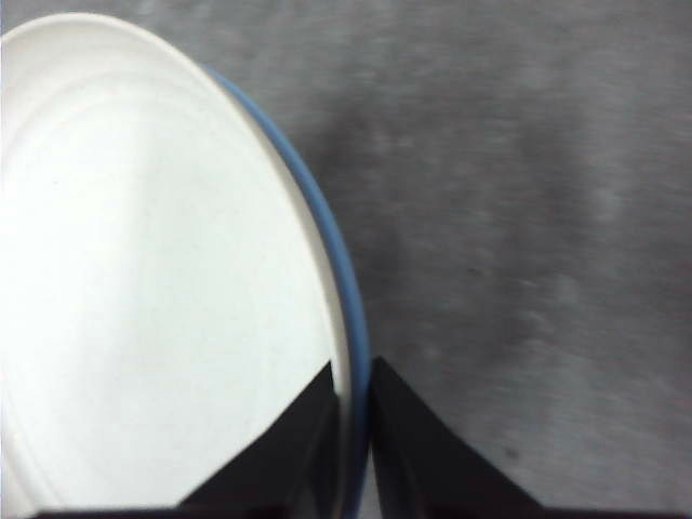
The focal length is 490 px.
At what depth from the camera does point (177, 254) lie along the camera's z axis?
164 mm

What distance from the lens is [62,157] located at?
0.593 feet

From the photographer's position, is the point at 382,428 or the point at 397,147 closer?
the point at 382,428

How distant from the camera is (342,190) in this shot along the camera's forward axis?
29.1 centimetres

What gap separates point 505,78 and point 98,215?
0.692 feet

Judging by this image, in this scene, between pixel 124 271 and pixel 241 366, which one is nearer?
pixel 241 366

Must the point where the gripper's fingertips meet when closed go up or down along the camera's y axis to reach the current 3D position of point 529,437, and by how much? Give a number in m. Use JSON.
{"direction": "down", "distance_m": 0.046}

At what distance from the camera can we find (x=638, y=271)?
20.7cm

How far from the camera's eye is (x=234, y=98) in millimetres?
133

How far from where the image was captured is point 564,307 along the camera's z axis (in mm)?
215

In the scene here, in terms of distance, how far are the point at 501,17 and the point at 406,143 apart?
87 millimetres

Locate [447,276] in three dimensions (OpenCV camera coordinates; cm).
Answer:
(4.6, 0.9, 24.3)

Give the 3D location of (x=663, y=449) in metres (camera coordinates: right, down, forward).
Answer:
(0.117, 0.073, 0.185)

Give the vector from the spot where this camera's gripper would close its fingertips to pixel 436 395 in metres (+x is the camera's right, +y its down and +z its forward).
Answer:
(0.037, 0.035, 0.106)

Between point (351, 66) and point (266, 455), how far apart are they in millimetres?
287

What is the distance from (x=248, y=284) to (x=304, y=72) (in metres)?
0.230

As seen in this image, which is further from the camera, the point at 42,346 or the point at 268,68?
the point at 268,68

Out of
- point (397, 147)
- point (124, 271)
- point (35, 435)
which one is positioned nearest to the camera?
point (124, 271)

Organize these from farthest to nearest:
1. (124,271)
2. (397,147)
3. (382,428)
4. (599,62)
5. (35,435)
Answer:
(397,147)
(599,62)
(35,435)
(124,271)
(382,428)

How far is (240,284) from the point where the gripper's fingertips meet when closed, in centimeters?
5.2

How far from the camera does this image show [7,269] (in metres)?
0.196

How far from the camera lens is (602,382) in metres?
0.200

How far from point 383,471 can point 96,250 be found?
135mm

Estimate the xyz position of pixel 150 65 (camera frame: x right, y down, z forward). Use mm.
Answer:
(-65, -61, 156)

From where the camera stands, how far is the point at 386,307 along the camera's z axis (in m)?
0.253

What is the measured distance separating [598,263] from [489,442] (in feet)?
0.301

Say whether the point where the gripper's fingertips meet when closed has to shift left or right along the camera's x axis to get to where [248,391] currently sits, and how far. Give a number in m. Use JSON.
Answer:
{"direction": "left", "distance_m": 0.034}
